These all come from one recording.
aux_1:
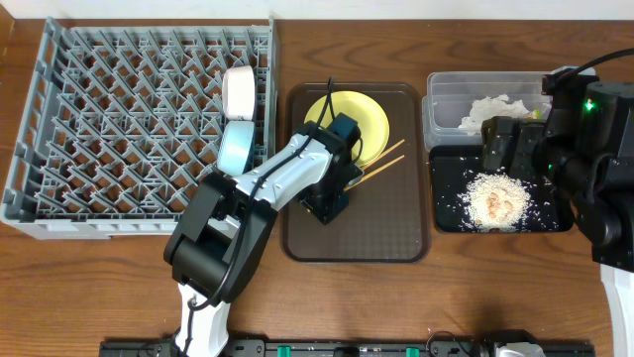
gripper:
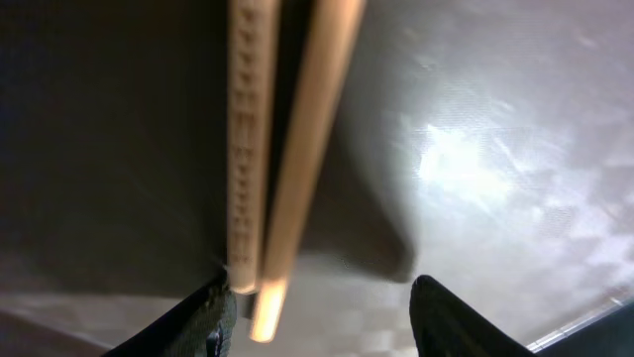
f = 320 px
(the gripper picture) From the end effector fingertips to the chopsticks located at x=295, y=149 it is 1.9 in.
